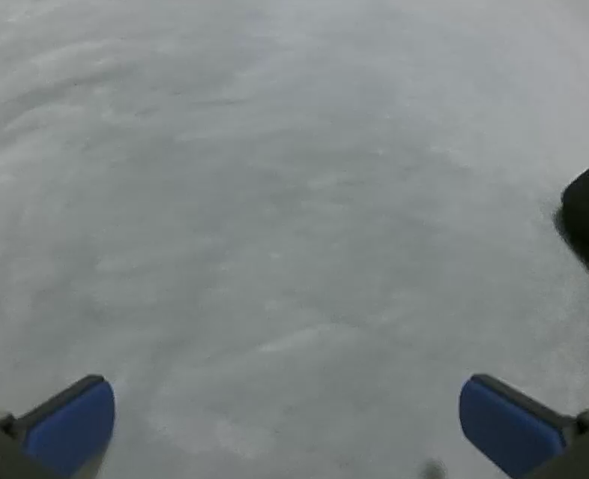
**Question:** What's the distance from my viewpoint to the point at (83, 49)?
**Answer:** It's roughly 10.4in from the lens.

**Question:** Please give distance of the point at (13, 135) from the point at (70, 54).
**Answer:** That's roughly 2.8in.

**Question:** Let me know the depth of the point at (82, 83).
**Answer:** Depth: 9.6in.

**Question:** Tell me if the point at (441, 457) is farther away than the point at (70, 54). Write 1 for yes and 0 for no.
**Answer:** 0

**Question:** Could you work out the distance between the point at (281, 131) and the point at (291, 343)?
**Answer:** About 4.5in apart.

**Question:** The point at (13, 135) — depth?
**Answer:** It's roughly 8.2in from the lens.

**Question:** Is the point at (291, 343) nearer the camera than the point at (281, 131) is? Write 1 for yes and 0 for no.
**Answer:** 1

